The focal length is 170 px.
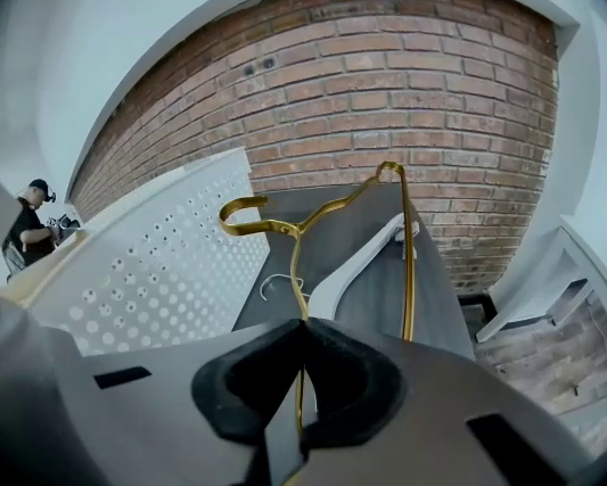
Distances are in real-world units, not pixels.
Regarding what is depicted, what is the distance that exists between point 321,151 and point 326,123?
94 mm

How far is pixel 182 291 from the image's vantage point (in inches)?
6.08

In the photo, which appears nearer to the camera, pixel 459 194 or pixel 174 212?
pixel 174 212

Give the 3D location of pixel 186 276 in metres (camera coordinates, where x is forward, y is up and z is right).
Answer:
(0.159, -0.036, -0.122)

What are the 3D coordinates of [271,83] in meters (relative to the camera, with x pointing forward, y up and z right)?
(0.412, 0.500, -0.101)

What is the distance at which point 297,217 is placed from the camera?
0.459m

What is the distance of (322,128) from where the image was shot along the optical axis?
0.476m

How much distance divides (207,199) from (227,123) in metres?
0.544

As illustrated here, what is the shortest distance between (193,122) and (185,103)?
9.2 centimetres

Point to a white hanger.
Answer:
(360, 264)

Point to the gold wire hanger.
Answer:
(408, 253)

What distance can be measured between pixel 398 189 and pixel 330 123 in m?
0.297

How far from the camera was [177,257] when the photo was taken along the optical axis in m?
0.147

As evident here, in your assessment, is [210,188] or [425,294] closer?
[210,188]

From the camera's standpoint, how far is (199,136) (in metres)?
0.571

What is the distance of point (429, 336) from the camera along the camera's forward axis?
17.7cm

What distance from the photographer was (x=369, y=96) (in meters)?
0.383

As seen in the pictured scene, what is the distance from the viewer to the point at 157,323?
0.404ft

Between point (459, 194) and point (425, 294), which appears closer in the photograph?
point (425, 294)
